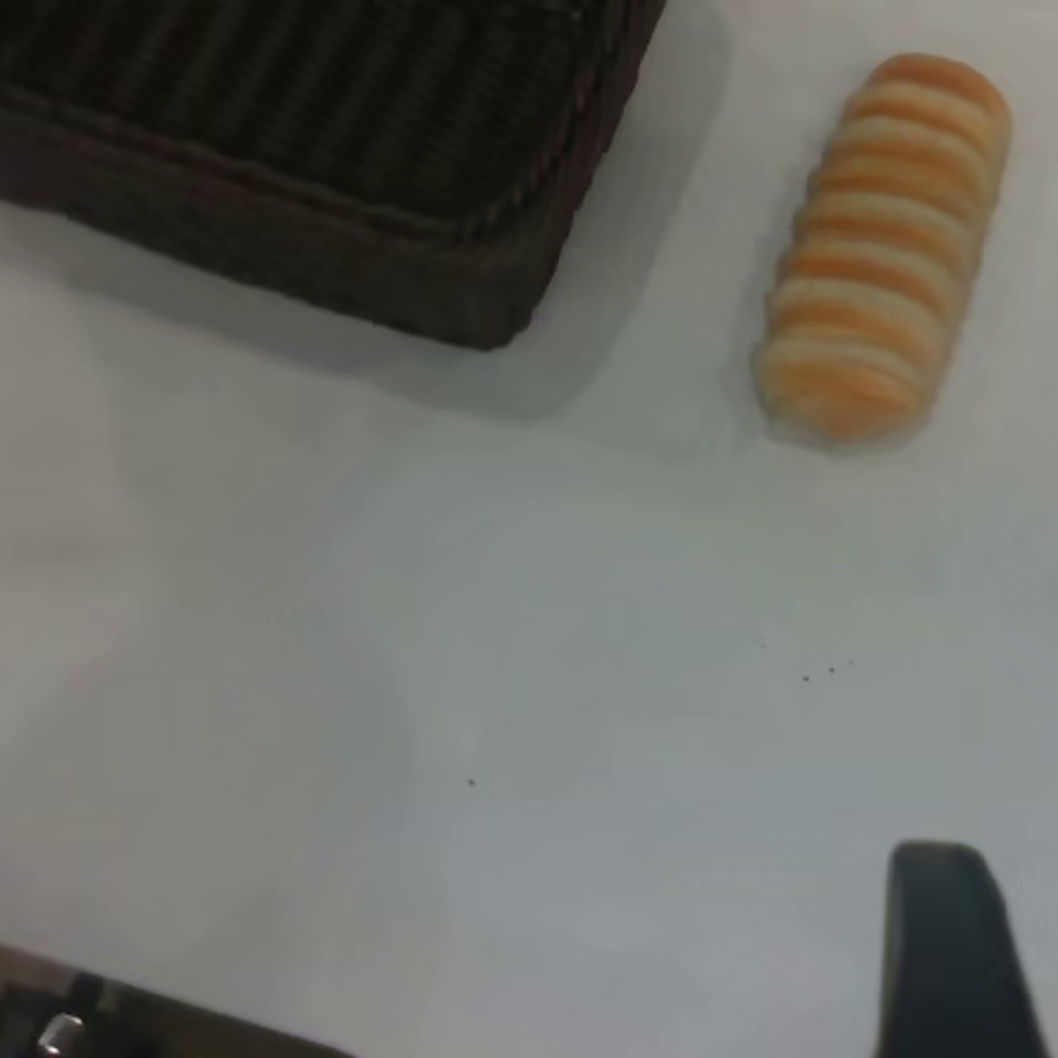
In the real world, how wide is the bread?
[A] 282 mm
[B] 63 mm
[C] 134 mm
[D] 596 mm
B
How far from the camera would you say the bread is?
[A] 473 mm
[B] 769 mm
A
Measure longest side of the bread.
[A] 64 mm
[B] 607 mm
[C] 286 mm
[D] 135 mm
D
